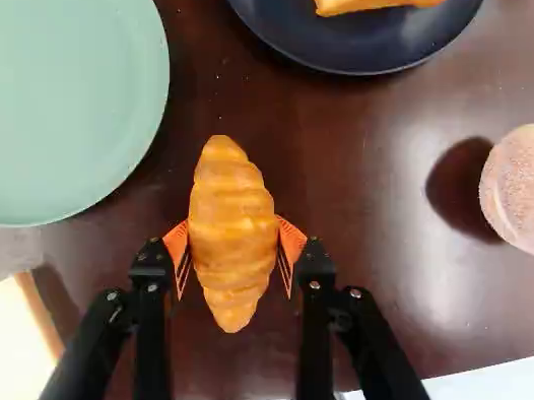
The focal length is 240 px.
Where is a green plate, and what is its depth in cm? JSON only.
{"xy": [35, 55], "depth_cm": 20.0}
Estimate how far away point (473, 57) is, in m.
0.212
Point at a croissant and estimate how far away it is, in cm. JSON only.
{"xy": [230, 222], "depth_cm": 14.9}
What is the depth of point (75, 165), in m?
0.203
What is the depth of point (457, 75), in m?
0.212
